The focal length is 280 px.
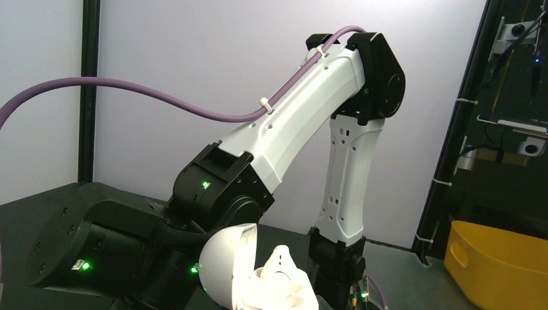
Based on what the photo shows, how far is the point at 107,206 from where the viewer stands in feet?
0.592

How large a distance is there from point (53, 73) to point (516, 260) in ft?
4.161

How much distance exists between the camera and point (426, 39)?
68.2 cm

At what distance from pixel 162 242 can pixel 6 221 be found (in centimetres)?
60.7

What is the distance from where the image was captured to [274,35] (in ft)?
2.417

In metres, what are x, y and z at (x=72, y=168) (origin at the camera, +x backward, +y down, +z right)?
(-0.848, 0.035, -0.620)

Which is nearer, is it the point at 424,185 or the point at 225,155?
the point at 225,155

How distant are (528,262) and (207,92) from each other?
93.5 cm

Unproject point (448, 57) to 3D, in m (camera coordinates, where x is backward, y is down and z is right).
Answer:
(-0.682, -0.245, 0.421)

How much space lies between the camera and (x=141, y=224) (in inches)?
7.77

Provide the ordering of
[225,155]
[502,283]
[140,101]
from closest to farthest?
[225,155] < [502,283] < [140,101]

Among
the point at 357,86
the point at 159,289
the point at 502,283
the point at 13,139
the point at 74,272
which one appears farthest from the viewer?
the point at 13,139

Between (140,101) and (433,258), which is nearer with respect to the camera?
(433,258)

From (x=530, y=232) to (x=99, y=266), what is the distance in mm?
976

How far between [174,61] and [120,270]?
0.717 meters

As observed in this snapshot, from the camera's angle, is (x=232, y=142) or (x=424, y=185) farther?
(x=424, y=185)

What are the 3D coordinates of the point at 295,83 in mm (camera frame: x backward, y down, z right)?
(-296, -77, 20)

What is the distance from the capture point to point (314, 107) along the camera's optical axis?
0.290m

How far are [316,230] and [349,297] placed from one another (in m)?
0.138

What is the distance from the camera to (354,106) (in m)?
0.367

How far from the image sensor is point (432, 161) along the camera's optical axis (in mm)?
730

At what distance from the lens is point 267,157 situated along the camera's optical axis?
0.826ft

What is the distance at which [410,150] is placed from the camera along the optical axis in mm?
733
